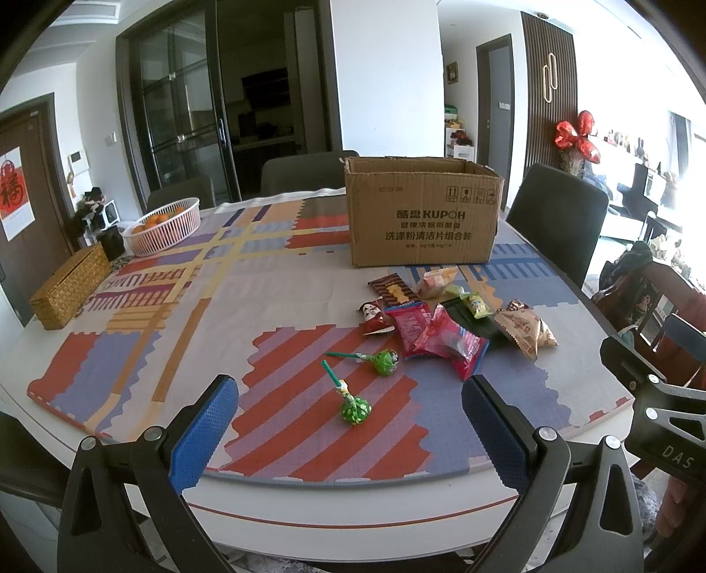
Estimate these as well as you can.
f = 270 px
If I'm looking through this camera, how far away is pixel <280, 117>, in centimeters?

288.0

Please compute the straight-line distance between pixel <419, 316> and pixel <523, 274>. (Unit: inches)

9.2

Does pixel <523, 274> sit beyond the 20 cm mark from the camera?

yes

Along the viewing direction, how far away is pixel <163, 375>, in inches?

10.7

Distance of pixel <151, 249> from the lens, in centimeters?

56.2

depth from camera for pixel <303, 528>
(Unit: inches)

5.9

